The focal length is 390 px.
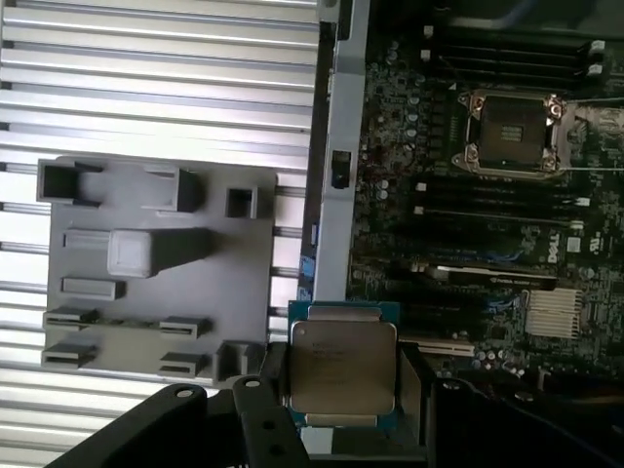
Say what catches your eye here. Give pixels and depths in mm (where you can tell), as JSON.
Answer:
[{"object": "slatted metal table", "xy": [147, 88], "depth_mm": 376}, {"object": "grey parts fixture", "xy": [157, 274]}, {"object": "board", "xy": [512, 132], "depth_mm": 346}, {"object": "cpu", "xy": [342, 369], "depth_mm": 156}]

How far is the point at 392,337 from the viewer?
156 mm

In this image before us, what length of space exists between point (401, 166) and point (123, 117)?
0.274 m

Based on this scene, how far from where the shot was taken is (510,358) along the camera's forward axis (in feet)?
1.164

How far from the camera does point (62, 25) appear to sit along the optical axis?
1.232 ft

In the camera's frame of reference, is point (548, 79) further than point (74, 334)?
No

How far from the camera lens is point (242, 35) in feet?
1.220

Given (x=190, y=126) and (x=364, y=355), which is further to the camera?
(x=190, y=126)

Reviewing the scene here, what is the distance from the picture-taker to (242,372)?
342 mm

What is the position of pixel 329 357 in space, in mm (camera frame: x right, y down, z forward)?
(7, 48, 156)

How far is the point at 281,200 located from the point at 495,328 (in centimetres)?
23.4

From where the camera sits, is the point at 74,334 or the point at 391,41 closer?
the point at 391,41

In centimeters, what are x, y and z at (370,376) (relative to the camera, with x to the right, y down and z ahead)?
(2.4, 5.6, 15.6)

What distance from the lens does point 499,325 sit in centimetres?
35.4

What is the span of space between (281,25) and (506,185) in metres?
0.261

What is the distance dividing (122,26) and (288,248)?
0.272 m

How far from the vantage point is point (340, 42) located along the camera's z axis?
215mm

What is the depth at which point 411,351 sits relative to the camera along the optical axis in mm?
151
